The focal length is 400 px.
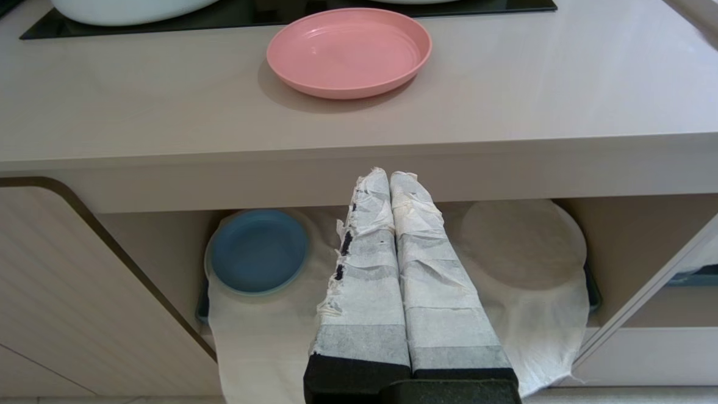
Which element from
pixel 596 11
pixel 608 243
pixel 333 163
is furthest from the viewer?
pixel 608 243

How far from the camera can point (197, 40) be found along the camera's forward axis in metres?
0.568

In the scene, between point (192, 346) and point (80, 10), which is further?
point (192, 346)

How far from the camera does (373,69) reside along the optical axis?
0.489 m

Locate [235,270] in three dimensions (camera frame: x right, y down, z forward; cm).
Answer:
(-25.2, 14.0, 80.1)

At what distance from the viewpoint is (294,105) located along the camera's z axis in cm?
45.1

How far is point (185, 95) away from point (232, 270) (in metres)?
0.422

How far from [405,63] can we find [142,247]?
18.79 inches

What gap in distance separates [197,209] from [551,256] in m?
0.664

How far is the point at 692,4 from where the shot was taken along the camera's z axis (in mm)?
535

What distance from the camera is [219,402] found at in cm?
107.5

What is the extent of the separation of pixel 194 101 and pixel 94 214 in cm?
20.2

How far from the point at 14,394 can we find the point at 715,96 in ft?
5.422

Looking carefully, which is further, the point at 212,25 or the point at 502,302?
the point at 502,302

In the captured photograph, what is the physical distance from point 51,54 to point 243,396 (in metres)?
0.680

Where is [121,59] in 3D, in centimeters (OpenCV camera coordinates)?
(-33.1, -19.8, 54.6)

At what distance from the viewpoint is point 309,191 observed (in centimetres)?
45.3

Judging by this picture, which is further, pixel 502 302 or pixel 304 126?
pixel 502 302

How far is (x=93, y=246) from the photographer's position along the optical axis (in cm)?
52.6

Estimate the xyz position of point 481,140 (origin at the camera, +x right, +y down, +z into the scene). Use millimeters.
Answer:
(123, -62, 400)

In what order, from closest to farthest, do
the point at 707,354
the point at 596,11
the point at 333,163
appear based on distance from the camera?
1. the point at 333,163
2. the point at 596,11
3. the point at 707,354

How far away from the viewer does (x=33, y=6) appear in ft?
2.254

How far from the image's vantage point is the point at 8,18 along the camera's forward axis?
2.170 ft
